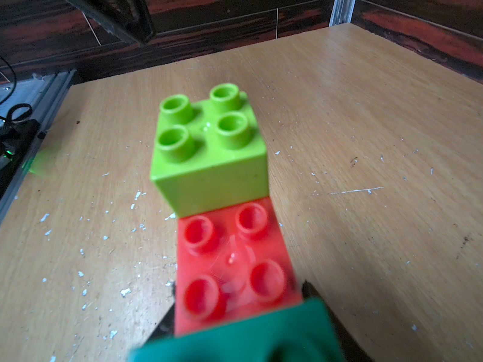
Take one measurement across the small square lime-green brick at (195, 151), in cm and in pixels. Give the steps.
Real span ≈ 3.4 cm
Opposite edges: (151, 163), (261, 135)
Span in pixels = √((261 - 151)² + (163 - 135)²) = 114 px
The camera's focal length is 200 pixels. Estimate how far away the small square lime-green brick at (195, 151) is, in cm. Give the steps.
Distance from the camera = focal length · real span / span in pixels = 200 · 3.4 / 114 = 6.0 cm
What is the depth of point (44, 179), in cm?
28.7
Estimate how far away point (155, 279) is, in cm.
18.7
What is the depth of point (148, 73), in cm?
47.3
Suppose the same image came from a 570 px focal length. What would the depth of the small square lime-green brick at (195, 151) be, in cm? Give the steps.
Distance from the camera = focal length · real span / span in pixels = 570 · 3.4 / 114 = 17.0 cm
